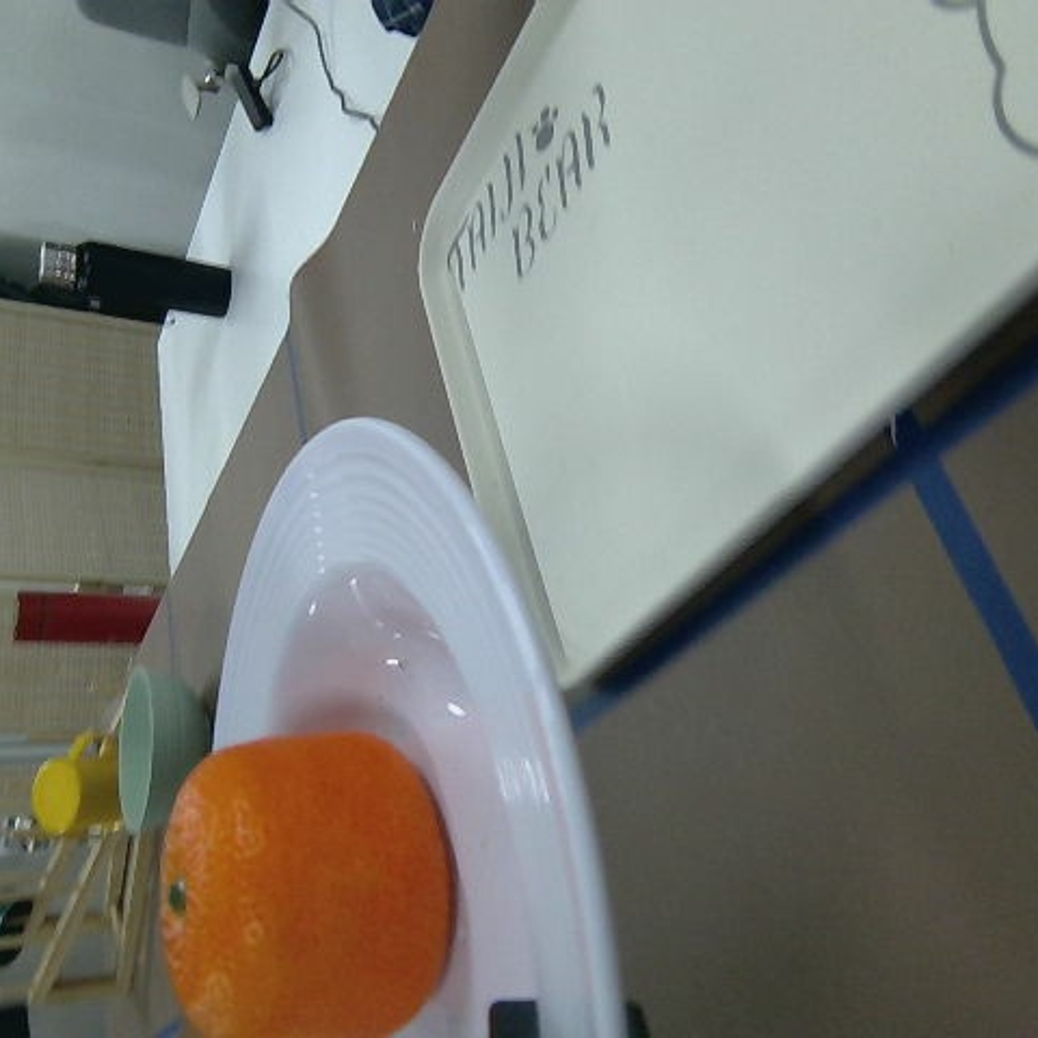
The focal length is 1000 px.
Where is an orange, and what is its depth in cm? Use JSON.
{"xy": [303, 913], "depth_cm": 19.1}
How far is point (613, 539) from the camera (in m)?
0.378
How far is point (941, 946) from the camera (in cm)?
25.3
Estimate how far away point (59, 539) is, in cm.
200.7
